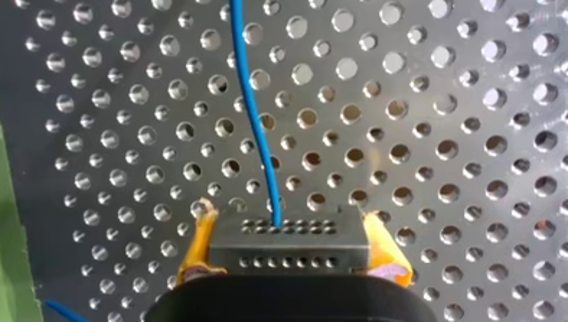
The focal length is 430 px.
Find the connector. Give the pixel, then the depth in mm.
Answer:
(289, 250), 117 mm

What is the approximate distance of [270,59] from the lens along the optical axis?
0.198 m

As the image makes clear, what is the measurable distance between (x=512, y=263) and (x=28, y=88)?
0.250 meters

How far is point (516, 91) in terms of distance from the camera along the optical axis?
0.607 ft

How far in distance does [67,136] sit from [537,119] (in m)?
0.221

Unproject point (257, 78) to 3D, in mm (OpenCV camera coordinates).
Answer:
(-12, -38, 201)

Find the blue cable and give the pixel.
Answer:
(253, 109)

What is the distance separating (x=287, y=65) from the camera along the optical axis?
197mm

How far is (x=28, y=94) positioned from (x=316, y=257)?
182 mm

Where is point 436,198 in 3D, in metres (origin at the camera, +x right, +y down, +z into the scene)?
(0.070, 0.017, 0.200)

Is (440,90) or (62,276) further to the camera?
(62,276)

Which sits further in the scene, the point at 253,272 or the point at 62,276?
the point at 62,276

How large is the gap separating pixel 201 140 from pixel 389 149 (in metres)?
0.090

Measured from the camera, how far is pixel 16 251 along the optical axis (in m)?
0.243

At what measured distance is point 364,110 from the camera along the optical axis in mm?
196

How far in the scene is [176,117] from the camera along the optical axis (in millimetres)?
211

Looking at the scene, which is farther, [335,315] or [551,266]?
[551,266]

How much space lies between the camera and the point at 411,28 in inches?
7.32

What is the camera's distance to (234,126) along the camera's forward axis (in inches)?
8.16
